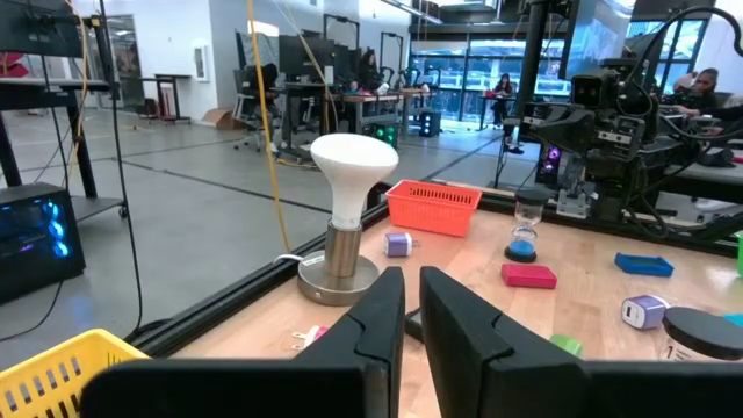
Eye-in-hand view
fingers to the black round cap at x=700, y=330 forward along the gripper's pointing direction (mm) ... 104
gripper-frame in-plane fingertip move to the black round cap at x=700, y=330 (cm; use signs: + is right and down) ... (19.9, 9.7)
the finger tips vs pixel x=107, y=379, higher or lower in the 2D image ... higher
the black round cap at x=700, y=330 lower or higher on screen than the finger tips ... lower
